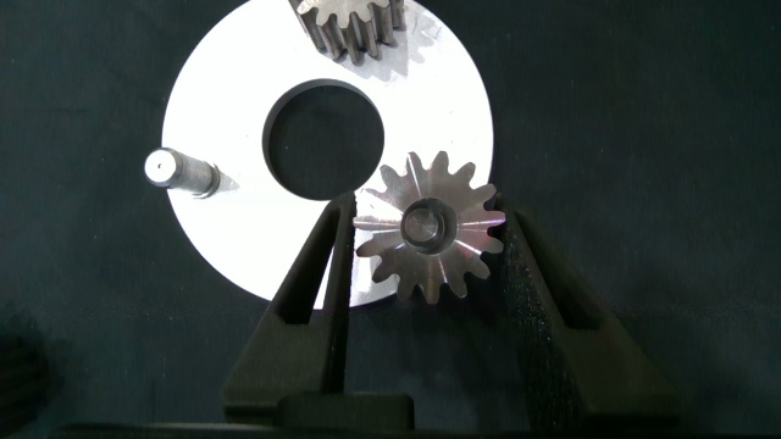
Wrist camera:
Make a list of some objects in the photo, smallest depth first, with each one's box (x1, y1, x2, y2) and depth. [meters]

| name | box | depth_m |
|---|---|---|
| metal pin | [145, 148, 220, 198] | 0.134 |
| round metal plate | [162, 0, 493, 306] | 0.159 |

